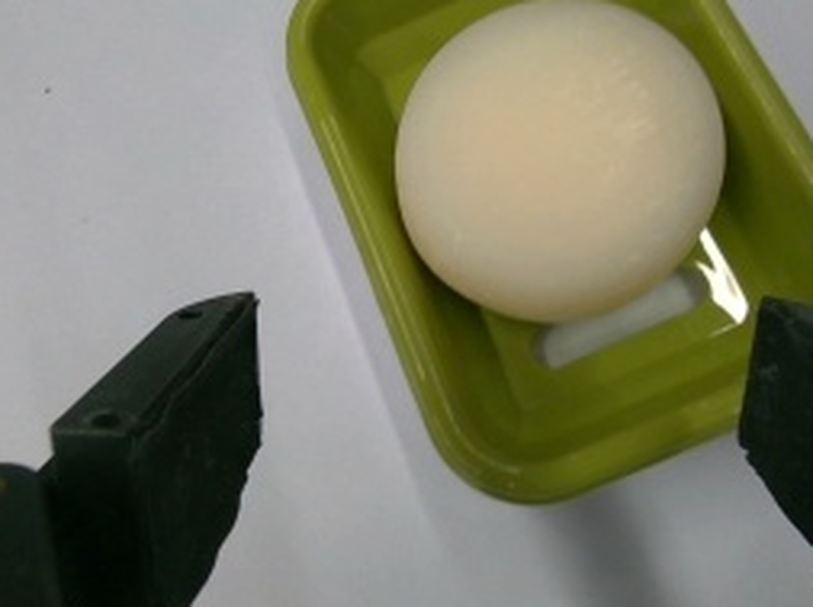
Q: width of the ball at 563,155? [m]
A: 0.066 meters.
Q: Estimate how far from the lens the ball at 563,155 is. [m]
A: 0.135 meters.
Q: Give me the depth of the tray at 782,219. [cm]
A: 15.0 centimeters.
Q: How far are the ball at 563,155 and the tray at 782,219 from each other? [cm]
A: 5.3 centimeters.
